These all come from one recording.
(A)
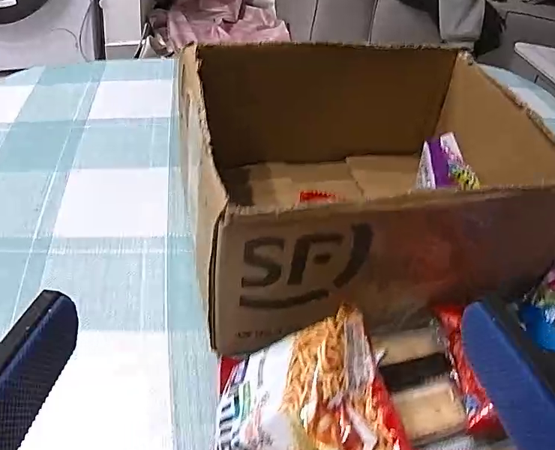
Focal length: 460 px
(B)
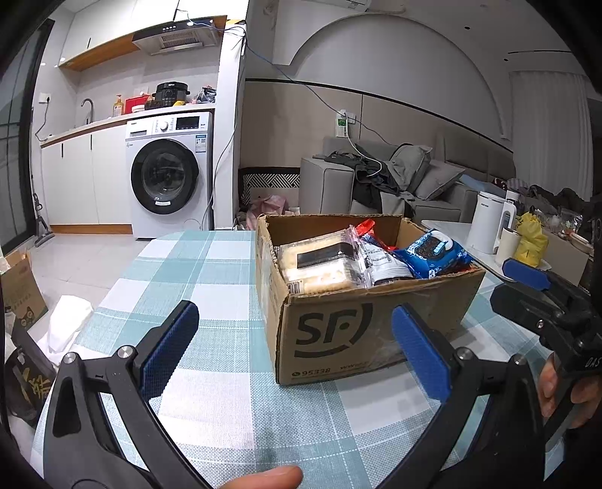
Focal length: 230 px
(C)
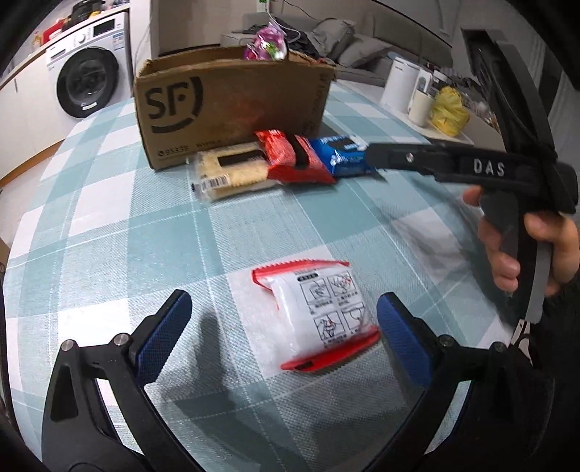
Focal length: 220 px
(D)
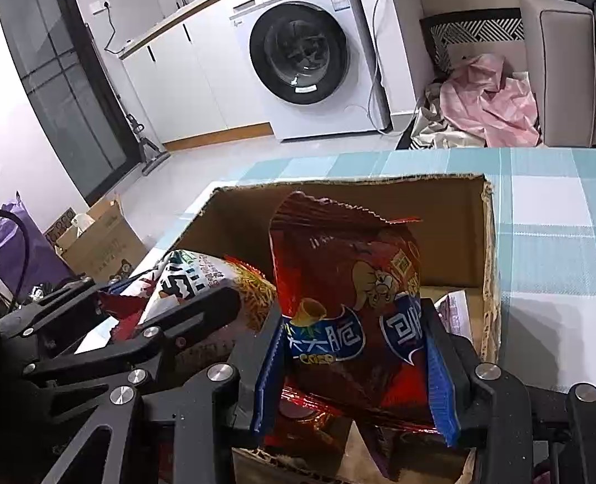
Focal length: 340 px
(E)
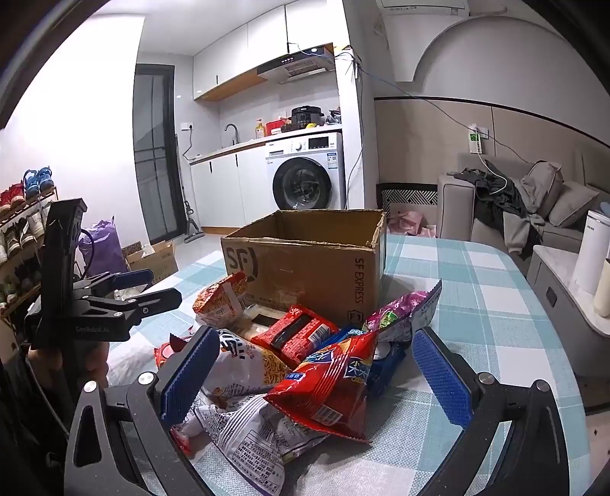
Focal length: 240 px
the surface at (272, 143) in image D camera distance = 205.2 cm
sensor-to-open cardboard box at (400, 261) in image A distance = 23.2 cm
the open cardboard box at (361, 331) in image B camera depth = 19.9 cm
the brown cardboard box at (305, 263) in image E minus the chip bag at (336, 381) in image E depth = 11.9 cm
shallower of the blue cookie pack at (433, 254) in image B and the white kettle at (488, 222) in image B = the blue cookie pack
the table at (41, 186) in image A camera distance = 36.6 cm
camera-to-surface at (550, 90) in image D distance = 86.2 cm
